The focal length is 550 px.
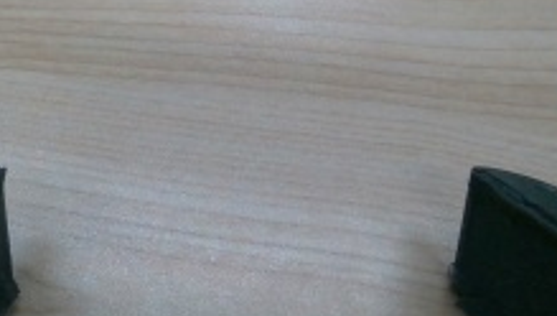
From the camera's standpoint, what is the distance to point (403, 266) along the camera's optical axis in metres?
0.11

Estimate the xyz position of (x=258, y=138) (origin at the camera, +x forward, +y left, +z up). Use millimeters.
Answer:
(117, 5, 4)

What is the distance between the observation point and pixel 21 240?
3.89 inches

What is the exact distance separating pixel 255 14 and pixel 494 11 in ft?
0.19

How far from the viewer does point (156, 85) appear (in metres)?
0.12

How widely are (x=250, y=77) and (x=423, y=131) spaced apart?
3.9cm

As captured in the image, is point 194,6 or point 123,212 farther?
point 194,6

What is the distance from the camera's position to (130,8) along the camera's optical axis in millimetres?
130

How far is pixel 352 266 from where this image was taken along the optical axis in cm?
10.7

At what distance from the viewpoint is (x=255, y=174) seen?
113 millimetres

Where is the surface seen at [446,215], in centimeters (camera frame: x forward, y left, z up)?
(11.5, -3.2, -1.1)

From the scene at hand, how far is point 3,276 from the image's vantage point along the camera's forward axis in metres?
0.09

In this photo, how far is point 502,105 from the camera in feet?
0.42

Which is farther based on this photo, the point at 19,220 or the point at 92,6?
the point at 92,6

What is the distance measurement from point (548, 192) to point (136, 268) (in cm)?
6.7

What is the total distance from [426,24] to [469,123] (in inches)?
1.10

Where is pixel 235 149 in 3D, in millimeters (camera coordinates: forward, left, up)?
(115, 9, 2)

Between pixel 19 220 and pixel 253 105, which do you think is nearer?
pixel 19 220

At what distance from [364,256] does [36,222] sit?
6.3cm

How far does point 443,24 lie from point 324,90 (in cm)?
3.6

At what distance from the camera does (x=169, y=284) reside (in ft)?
0.33
